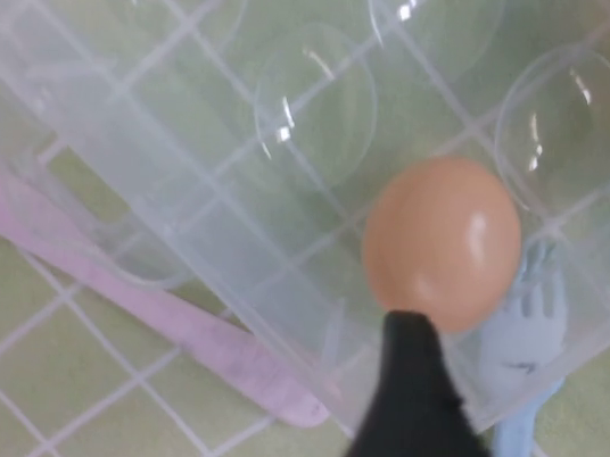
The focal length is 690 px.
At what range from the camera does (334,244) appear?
231mm

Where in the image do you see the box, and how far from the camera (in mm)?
[223, 110], 228 mm

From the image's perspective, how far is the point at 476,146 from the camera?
21.6 centimetres

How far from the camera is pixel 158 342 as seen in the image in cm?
25.3

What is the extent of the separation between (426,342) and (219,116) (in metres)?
0.145

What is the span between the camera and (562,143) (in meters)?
0.211

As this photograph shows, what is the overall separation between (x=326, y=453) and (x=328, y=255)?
2.94 inches

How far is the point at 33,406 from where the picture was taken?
269mm

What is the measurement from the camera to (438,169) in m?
0.185

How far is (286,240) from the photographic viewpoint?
0.234 meters

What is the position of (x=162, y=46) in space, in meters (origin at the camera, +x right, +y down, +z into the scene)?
(-0.046, -0.060, 0.226)

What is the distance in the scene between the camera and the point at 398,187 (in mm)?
189

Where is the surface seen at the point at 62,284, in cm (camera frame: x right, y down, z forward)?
(-8.9, 2.1, 25.5)

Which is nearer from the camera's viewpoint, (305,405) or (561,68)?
(561,68)

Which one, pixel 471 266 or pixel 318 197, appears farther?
pixel 318 197

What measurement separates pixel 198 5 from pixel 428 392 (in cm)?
16.9

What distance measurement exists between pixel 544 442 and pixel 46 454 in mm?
186

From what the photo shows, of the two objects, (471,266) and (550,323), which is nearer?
(471,266)
